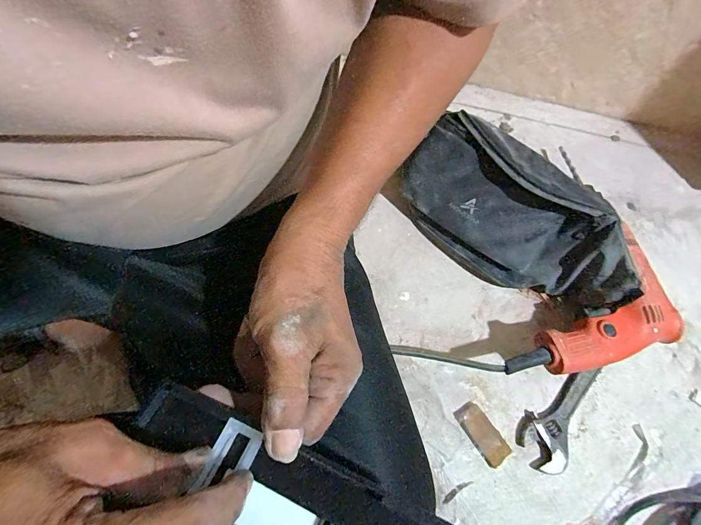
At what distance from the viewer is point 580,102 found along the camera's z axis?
560 mm

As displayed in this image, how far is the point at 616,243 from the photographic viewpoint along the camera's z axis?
40.1 cm

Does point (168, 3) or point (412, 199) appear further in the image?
point (412, 199)

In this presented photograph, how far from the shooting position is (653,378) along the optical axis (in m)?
0.435

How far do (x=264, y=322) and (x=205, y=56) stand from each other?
0.139 meters

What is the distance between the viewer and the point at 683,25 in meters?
0.442

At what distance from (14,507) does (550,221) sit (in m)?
0.484

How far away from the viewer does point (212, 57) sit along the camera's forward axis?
0.177 meters

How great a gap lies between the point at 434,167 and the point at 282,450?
37.2 centimetres

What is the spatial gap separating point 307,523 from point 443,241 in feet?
1.190

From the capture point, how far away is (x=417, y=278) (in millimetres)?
480

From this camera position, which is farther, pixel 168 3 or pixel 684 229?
pixel 684 229

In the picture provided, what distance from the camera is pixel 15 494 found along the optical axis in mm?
135

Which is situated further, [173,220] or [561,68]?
[561,68]

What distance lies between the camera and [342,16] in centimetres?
18.7

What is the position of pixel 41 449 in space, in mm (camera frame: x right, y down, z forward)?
(-127, 77, 151)

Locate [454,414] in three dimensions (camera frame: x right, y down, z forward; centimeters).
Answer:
(11.8, 17.3, 41.6)

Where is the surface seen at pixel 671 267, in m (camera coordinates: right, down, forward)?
(0.429, 0.006, 0.488)

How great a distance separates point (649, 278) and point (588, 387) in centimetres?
14.5

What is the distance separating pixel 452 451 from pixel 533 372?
0.134 meters

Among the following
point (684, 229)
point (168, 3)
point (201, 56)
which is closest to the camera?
point (168, 3)

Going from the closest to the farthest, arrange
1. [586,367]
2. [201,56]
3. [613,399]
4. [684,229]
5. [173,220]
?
[201,56], [173,220], [586,367], [613,399], [684,229]

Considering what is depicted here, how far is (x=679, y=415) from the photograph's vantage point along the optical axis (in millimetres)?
421
